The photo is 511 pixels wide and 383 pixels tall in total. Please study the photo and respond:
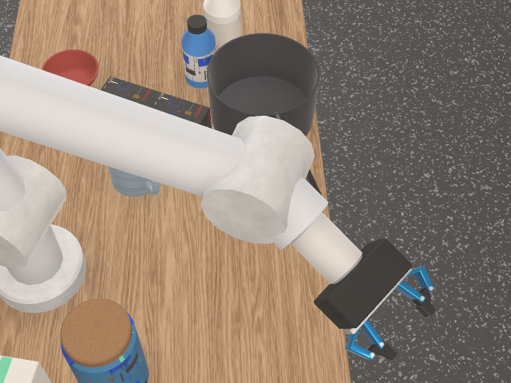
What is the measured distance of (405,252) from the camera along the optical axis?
2.13m

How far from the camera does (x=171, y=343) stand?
96.7cm

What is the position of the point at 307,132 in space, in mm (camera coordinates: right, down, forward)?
(82, -93, 1166)

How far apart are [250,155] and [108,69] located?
22.47 inches

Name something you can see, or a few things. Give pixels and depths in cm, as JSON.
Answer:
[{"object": "bowl", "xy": [73, 65], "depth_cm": 124.2}, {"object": "bottle", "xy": [197, 50], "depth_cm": 115.3}]

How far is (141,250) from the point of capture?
1.05 meters

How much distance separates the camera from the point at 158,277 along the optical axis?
3.355ft

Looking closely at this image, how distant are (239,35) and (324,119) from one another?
1199 millimetres

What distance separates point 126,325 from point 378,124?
1.71 meters

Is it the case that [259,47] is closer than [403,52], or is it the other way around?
[259,47]

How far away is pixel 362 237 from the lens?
215.5 cm

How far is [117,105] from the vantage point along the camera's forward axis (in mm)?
736

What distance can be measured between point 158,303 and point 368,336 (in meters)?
0.33

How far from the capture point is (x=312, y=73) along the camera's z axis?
114.9 centimetres

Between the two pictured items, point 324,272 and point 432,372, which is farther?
point 432,372

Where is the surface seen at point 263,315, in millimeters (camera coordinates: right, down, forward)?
(10, 166, 990)

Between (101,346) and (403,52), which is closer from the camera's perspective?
(101,346)

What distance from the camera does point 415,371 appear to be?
192.3cm
